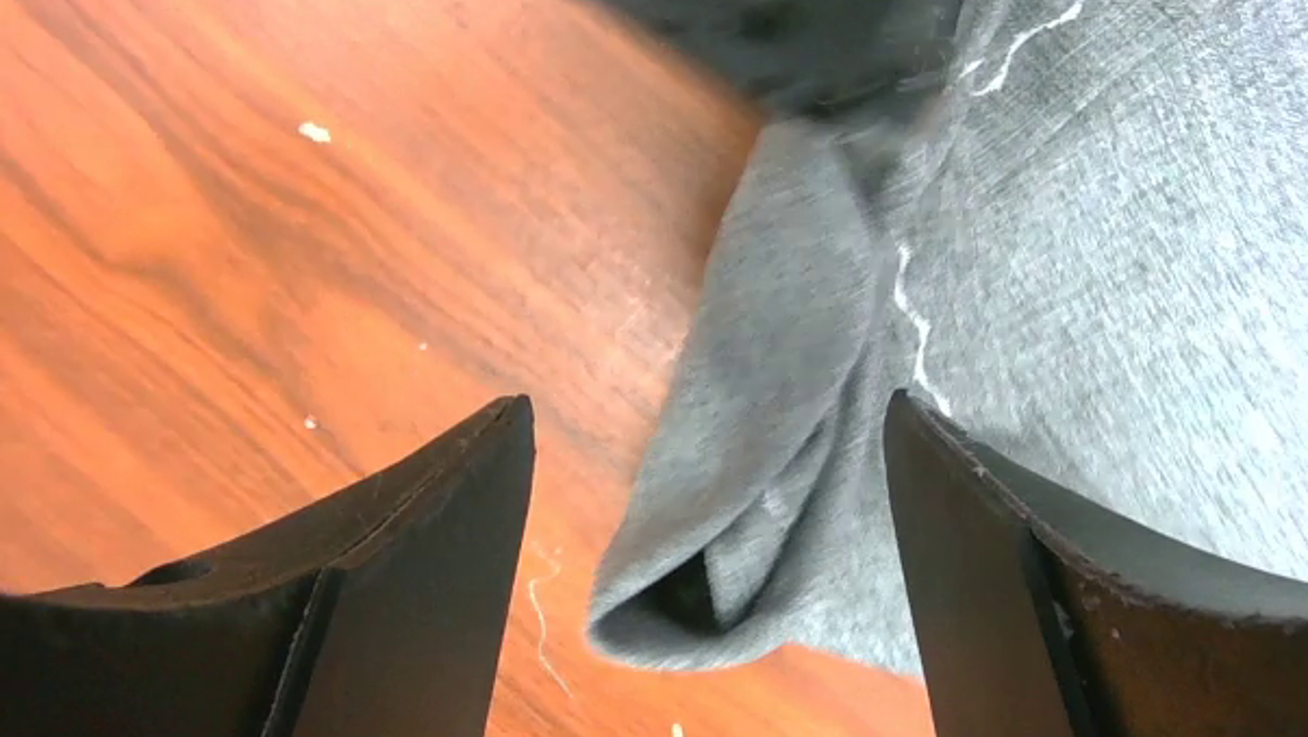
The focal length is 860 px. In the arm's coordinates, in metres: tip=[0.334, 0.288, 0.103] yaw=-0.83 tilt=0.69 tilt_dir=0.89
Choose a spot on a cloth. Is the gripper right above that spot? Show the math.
Cloth: at (1117, 253)
Where the gripper would land: (735, 338)
Error right in the picture ~ 0.098 m
Error up in the picture ~ 0.019 m
Picture right, in the arm's axes = (cos(yaw), sin(yaw)) = (cos(-0.83), sin(-0.83)) = (0.675, -0.738)
Picture up, in the arm's axes = (-sin(yaw), cos(yaw)) = (0.738, 0.675)
Move = error right * picture right + error up * picture up = 0.098 * (0.675, -0.738) + 0.019 * (0.738, 0.675) = (0.080, -0.059) m
Target = tip + move = (0.334, 0.288) + (0.080, -0.059) = (0.414, 0.229) m
Distance to move = sqrt(0.080**2 + (-0.059)**2) = 0.099 m
Lined up (within 0.02 m)? 0.099 >= 0.02, so no
